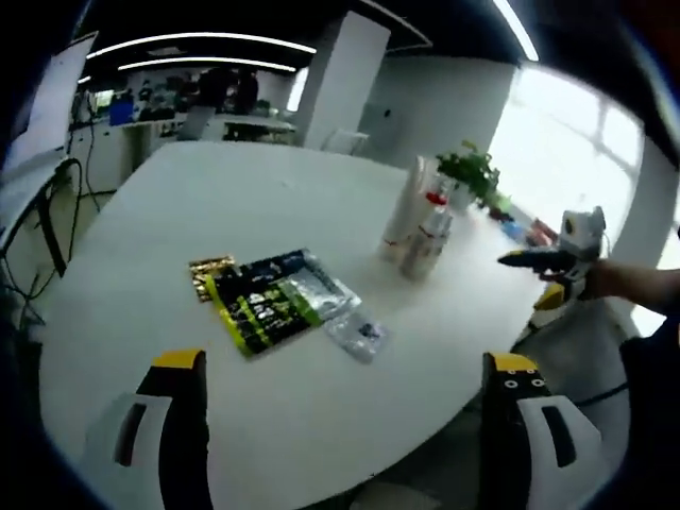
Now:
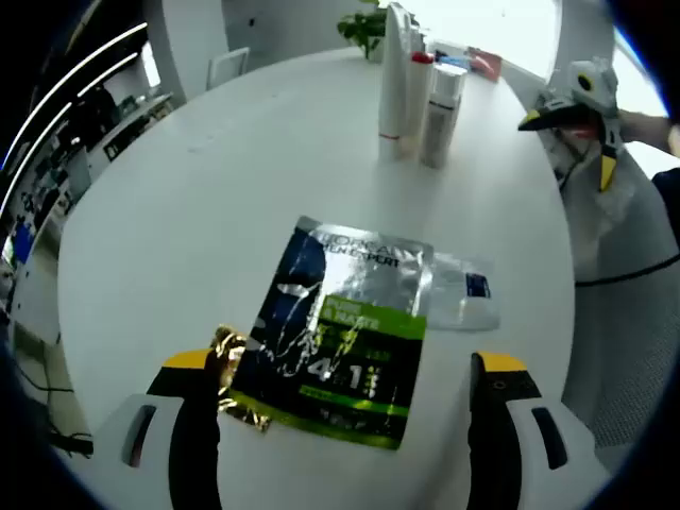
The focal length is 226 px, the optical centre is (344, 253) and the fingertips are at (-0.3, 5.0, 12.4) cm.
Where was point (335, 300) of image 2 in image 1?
[289, 284]
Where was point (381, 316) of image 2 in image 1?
[304, 304]
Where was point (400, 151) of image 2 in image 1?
[392, 255]
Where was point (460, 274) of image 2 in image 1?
[364, 321]
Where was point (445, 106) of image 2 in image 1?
[426, 233]
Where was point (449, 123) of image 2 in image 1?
[428, 248]
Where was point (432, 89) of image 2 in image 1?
[427, 220]
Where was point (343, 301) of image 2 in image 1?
[293, 287]
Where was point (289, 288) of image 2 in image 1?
[274, 266]
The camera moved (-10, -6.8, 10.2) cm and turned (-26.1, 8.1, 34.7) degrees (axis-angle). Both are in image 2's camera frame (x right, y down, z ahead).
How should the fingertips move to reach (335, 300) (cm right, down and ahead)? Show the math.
Match in image 1: (289, 284)
Lens distortion: small
Without the rotation = (289, 284) rotated by (26.1, -8.1, -34.7) degrees = (252, 222)
Shift in x = 252 − 335 = -83 px
Pixels from centre = 252 − 344 = -92 px
Depth = (focal length × move right − pixels from centre × move ahead) ÷ shift = (226 × (-10) − (-92) × 10.2) ÷ (-83) = (-2260 − (-938.4)) ÷ (-83) = -1321.6 ÷ (-83) = 15.9 cm
Right of the camera = (x − centre x) × depth ÷ focal length = (335 − 344) × 15.9 ÷ 226 = -0.6 cm
Down from the camera = (y − centre y) × depth ÷ focal length = (300 − 253) × 15.9 ÷ 226 = 3.3 cm
Offset = (right, down, depth) − fingertips = (-0.6, 3.3, 15.9) − (-0.3, 5.0, 12.4) = (-0.3, -1.7, 3.5) cm
Would closing now pinch that exact spot? no
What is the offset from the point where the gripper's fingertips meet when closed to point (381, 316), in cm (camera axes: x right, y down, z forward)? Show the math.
Match in image 1: (304, 304)
Lens distortion: small
Without the rotation = (304, 304) rotated by (26.1, -8.1, -34.7) degrees = (279, 229)
Shift in x = 279 − 381 = -102 px
Pixels from centre = 279 − 344 = -65 px
Depth = (focal length × move right − pixels from centre × move ahead) ÷ shift = (226 × (-10) − (-65) × 10.2) ÷ (-102) = (-2260 − (-663)) ÷ (-102) = -1597 ÷ (-102) = 15.7 cm
Right of the camera ≈ 2.7 cm
Down from the camera ≈ 4.5 cm
Offset = (right, down, depth) − fingertips = (2.7, 4.5, 15.7) − (-0.3, 5.0, 12.4) = (3.0, -0.5, 3.3) cm
Would closing now pinch that exact spot? no
